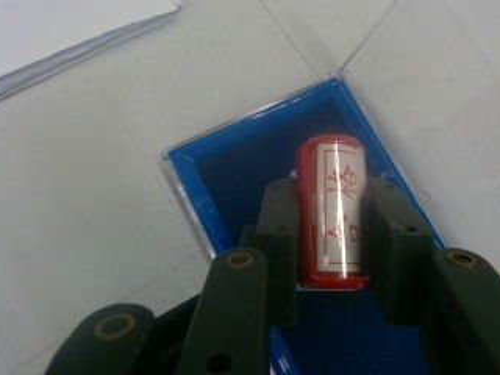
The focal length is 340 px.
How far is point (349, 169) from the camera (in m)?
0.10
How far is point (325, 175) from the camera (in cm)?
9.5
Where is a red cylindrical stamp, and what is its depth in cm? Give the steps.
Pixel: (330, 155)
Endpoints: (331, 135), (333, 288)
Span in pixels = sqrt((333 - 331)^2 + (288 - 135)^2) = 153 px
Real span: about 4.3 cm
Distance = focal length * real span / span in pixels = 340 * 4.3 / 153 = 9.6 cm
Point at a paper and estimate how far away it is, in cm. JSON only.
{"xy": [32, 36], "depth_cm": 15.1}
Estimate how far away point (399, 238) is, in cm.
7.4
